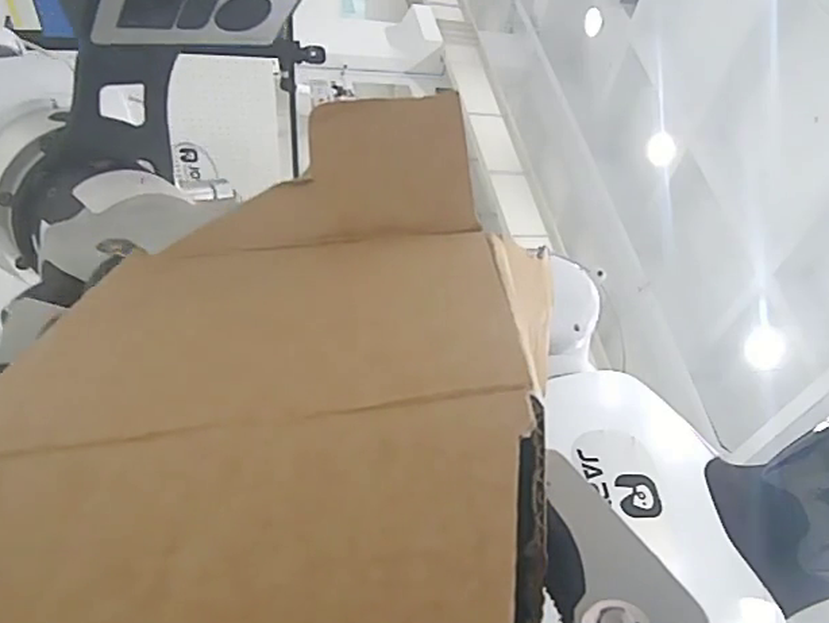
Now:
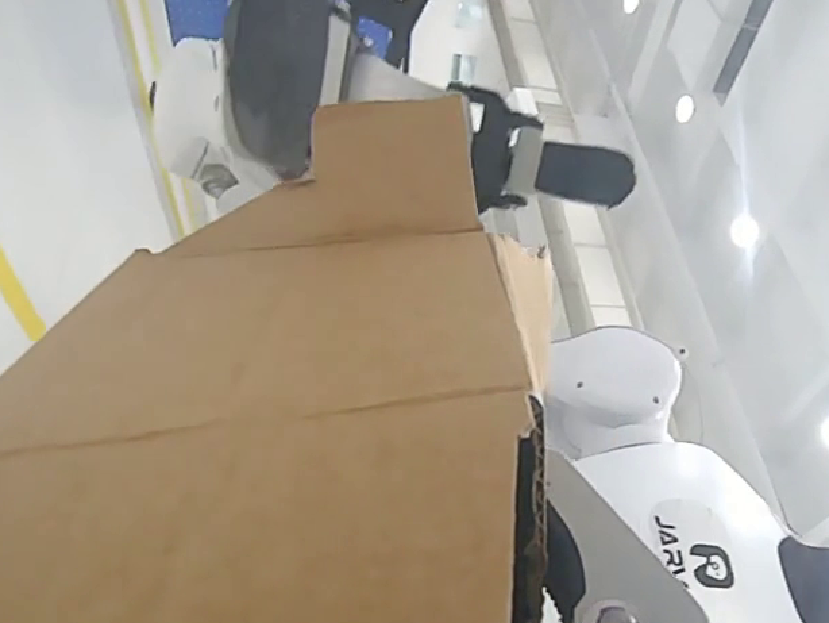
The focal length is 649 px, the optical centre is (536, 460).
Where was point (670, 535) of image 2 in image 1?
[593, 468]
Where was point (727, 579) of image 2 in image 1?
[654, 508]
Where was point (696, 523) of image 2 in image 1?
[620, 453]
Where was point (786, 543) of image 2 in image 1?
[713, 465]
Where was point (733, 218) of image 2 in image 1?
[650, 136]
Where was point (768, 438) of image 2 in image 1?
[696, 360]
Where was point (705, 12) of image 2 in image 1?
out of view
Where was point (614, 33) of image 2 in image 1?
out of view
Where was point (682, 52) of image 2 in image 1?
out of view
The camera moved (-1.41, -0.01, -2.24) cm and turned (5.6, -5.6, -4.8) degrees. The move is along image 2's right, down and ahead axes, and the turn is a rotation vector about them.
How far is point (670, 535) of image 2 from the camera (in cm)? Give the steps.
Same point in image 1: (593, 468)
Lens distortion: small
Without the rotation = (593, 468) rotated by (-5.6, 5.6, 4.8) degrees = (655, 540)
Parallax in x = 655 - 670 = -15 px
Pixels from centre = 655 - 536 = 119 px
Depth = (focal length × move right - pixels from centre × move ahead) / parallax = (649 × (-1.41) - 119 × (-2.24)) / (-15) = (-915.09 - (-266.56)) / (-15) = -648.53 / (-15) = 43.2 cm
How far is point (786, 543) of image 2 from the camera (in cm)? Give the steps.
Same point in image 1: (713, 465)
Lens distortion: small
Without the rotation = (713, 465) rotated by (-5.6, 5.6, 4.8) degrees = (781, 548)
Parallax in x = 781 - 786 = -5 px, too small to triangulate
Depth ≈ 49.7 cm
